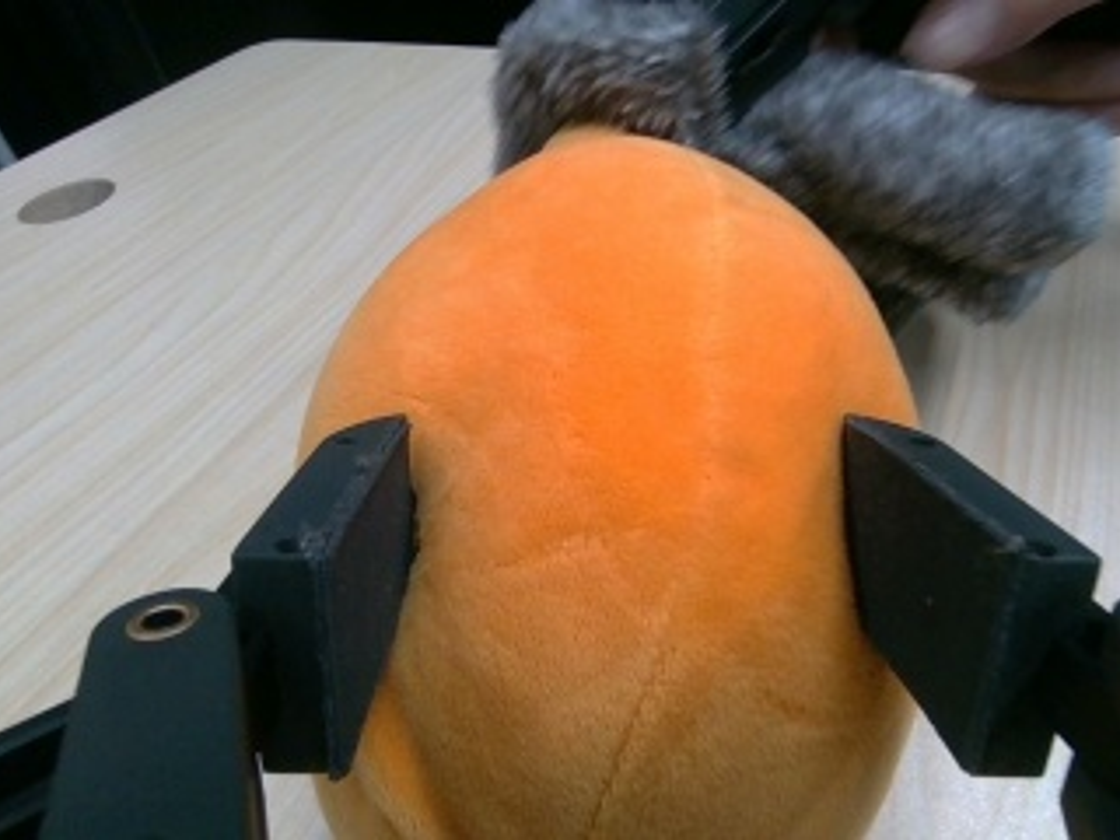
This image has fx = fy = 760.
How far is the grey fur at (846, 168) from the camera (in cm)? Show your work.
Real size ≈ 12.5 cm
Opposite edges: (501, 67), (1089, 240)
Size in pixels = √((1089 - 501)² + (240 - 67)²) = 613 px
Depth = focal length · real size / size in pixels = 760 · 12.5 / 613 = 15.5 cm
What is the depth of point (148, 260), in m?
0.345
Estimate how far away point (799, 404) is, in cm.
9.1
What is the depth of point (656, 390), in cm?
8.7
